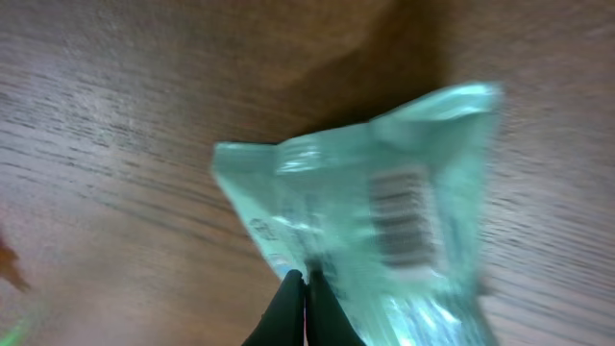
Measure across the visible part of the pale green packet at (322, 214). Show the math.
Real span ≈ 8.6 cm
Edges: (238, 214), (479, 214)
Apparent span = 479 - 238 = 241 px
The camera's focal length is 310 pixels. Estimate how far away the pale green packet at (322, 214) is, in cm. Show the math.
Distance from the camera = focal length × real span / apparent span = 310 × 8.6 / 241 = 11.1 cm
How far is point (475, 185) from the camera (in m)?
0.100
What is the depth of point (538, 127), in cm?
8.8
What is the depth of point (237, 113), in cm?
10.1
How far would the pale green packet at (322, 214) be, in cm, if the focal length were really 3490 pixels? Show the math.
Distance from the camera = focal length × real span / apparent span = 3490 × 8.6 / 241 = 124.5 cm
